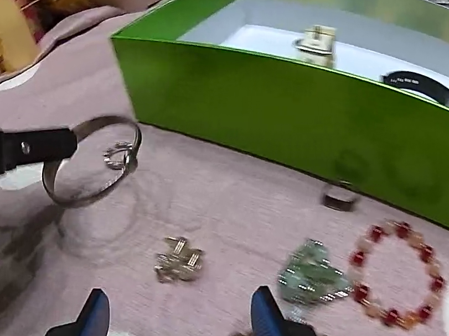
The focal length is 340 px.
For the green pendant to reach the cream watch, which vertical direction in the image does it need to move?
up
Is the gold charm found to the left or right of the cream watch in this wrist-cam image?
left
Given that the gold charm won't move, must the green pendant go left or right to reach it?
left
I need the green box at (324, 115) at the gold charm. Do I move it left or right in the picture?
left
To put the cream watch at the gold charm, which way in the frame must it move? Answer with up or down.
down
